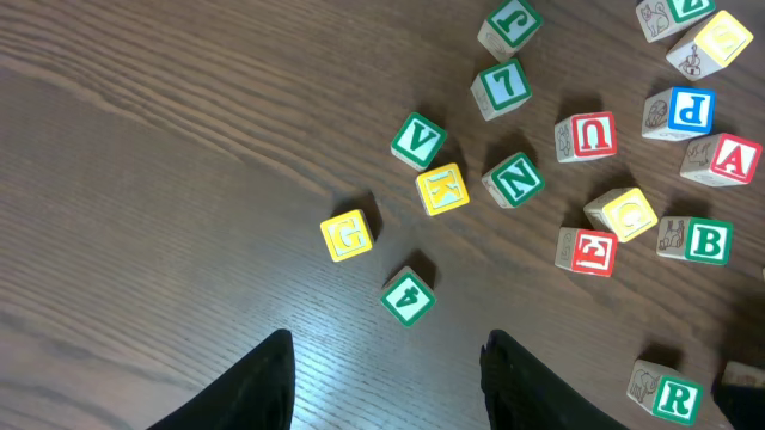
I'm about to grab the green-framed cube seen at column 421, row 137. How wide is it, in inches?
The green-framed cube seen at column 421, row 137: about 1 inch.
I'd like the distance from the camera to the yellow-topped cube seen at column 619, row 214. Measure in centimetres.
Close to 27 centimetres.
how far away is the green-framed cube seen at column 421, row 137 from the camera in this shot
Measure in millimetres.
Maybe 274 millimetres.
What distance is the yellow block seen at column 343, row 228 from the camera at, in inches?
The depth is 11 inches.
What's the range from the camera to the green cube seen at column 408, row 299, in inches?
Close to 11 inches.
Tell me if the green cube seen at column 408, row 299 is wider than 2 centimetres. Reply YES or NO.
YES
